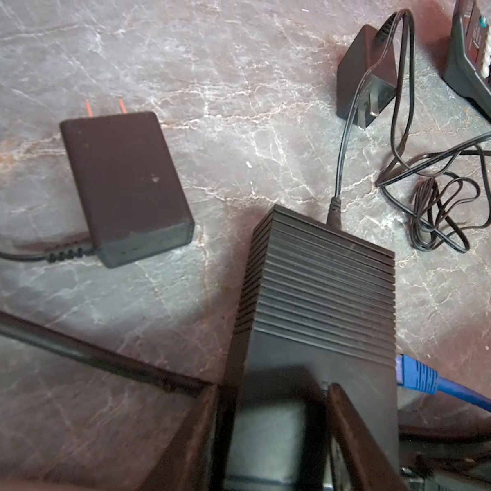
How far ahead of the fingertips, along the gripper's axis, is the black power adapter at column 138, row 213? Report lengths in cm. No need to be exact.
3

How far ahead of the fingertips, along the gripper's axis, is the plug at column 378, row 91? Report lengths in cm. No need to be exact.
14

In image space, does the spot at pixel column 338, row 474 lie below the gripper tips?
yep

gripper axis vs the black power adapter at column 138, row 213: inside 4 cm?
nope

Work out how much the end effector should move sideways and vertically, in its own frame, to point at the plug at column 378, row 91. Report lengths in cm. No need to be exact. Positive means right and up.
+7, +9

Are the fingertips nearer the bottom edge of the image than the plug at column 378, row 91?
yep

